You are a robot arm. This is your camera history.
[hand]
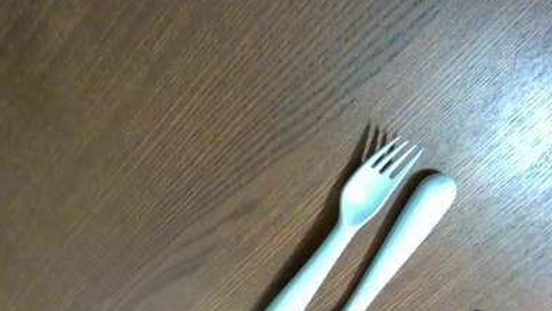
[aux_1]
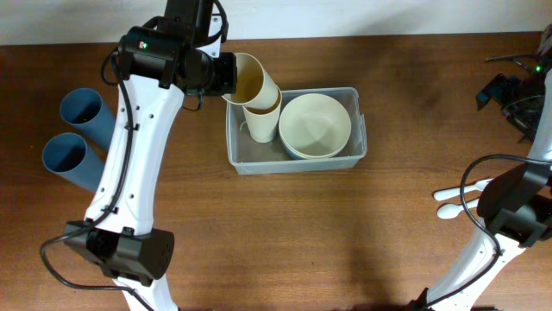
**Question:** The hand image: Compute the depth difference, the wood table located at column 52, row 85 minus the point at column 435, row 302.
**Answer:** Approx. -2.8 inches

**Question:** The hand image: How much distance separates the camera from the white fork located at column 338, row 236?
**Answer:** Approx. 10.5 inches

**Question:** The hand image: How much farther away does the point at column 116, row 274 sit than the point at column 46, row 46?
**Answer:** Approx. 1.8 inches

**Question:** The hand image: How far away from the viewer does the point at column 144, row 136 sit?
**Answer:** Approx. 9.6 inches

